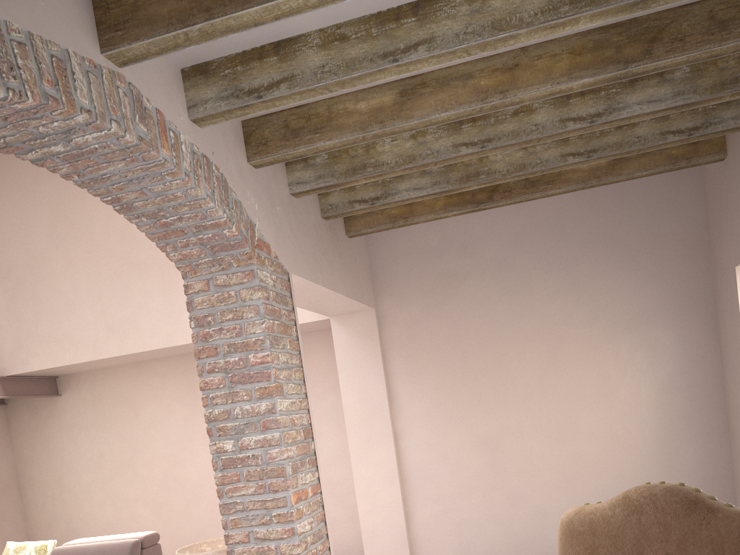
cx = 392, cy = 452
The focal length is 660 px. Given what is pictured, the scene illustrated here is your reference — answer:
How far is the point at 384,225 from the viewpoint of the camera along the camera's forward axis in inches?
182

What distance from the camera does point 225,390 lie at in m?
3.21

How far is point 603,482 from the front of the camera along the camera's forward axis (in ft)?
16.7

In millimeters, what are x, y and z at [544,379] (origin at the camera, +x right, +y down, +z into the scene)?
(1189, -574, 5113)

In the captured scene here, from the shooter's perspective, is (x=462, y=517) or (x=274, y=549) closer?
(x=274, y=549)

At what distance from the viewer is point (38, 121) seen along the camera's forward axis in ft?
6.44

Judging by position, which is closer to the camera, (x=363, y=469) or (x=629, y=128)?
(x=629, y=128)

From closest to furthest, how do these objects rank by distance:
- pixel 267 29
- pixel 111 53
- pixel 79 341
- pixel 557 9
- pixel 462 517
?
pixel 111 53 → pixel 557 9 → pixel 267 29 → pixel 462 517 → pixel 79 341

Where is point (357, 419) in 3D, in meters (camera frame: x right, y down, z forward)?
(-0.29, -0.27, 5.41)

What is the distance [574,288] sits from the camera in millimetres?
4993

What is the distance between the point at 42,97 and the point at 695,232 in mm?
4376

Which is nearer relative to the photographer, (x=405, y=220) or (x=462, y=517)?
(x=405, y=220)

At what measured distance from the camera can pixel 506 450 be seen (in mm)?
5236

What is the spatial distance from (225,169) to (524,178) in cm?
227

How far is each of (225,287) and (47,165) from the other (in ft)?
3.14

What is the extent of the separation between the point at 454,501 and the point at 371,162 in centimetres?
277

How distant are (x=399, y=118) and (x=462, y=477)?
2.98 metres

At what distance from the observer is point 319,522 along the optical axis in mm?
3509

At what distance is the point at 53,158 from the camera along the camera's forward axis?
2.29 metres

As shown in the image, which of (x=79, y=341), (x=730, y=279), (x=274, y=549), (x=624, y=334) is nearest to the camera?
(x=274, y=549)

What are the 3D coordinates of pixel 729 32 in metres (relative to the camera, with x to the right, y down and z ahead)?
(1.35, -1.69, 2.63)

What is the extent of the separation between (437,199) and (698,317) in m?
2.10

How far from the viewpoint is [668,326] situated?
4.87m
